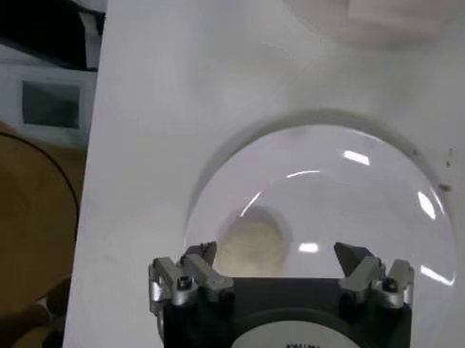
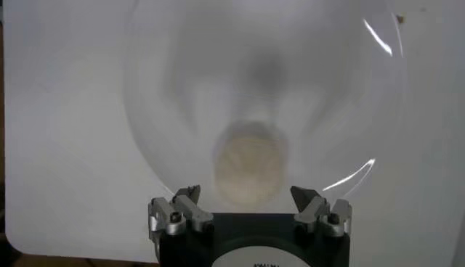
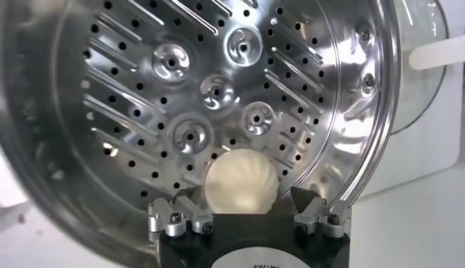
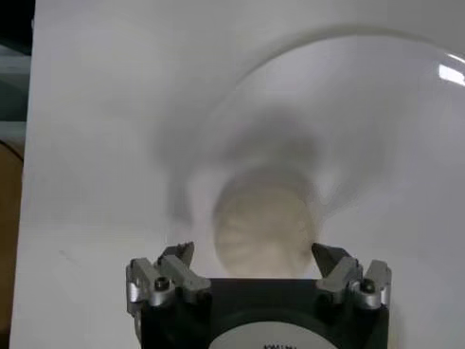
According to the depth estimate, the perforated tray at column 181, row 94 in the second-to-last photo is 231 millimetres from the camera.
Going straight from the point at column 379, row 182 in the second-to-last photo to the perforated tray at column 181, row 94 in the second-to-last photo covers 489 millimetres.
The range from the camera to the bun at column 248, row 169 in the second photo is 305 millimetres.
